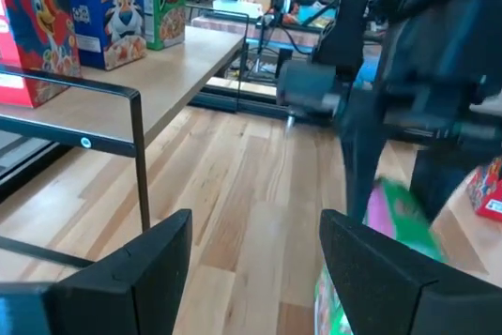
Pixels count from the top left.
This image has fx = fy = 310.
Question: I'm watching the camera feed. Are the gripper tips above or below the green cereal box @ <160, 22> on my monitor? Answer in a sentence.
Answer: The gripper tips appear below the green cereal box @ <160, 22> in the photo.

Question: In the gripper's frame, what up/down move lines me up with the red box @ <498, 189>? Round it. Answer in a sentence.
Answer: Move the gripper 0.10 m down.

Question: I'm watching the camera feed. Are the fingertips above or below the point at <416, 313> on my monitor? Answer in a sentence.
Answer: The fingertips appear above the point at <416, 313> in the camera image.

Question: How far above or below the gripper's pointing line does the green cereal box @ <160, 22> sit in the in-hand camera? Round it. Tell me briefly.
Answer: A correction of 0.10 m up.

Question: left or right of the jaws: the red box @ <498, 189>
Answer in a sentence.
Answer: I'm going with right.

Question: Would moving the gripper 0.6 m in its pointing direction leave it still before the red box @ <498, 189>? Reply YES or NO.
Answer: NO

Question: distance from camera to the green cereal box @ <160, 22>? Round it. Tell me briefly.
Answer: Roughly 0.37 m.

